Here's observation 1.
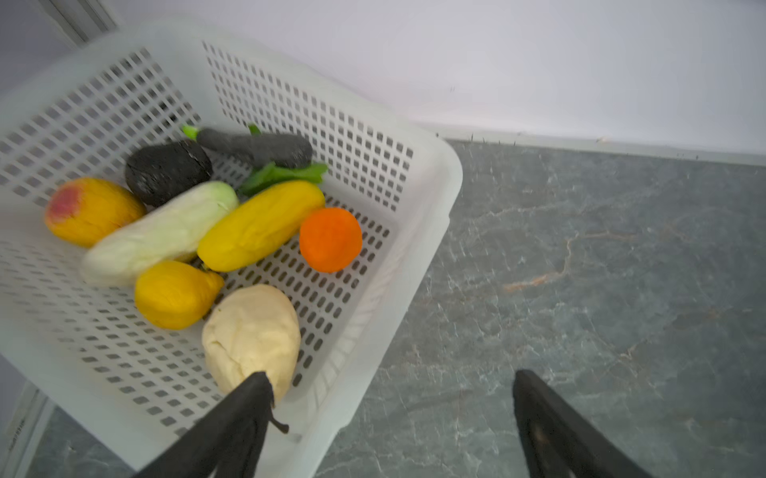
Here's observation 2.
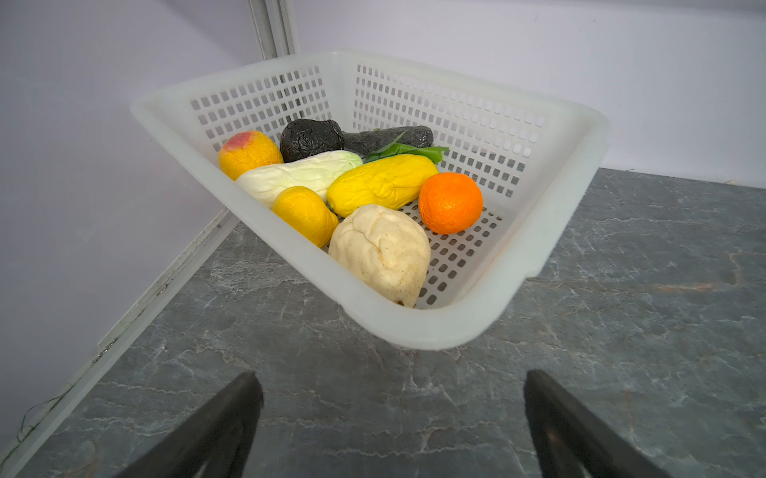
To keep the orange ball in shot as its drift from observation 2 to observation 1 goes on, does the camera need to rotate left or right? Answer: Left.
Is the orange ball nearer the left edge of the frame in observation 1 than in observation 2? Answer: Yes.
